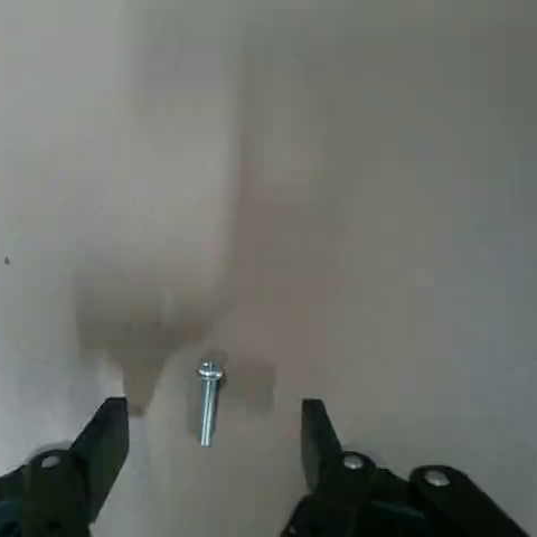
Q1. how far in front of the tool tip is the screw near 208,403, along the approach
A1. 0.6 centimeters

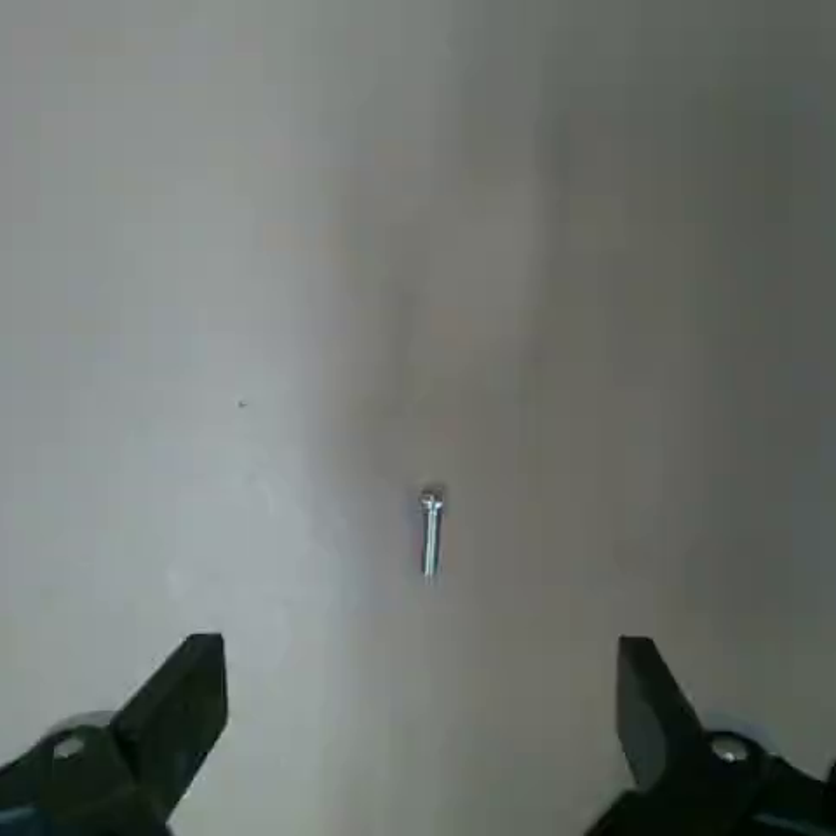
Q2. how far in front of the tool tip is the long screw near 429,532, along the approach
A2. 11.0 centimeters

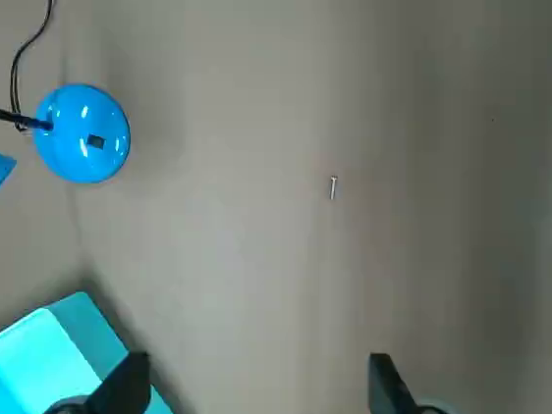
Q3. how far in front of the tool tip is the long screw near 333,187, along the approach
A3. 42.3 centimeters

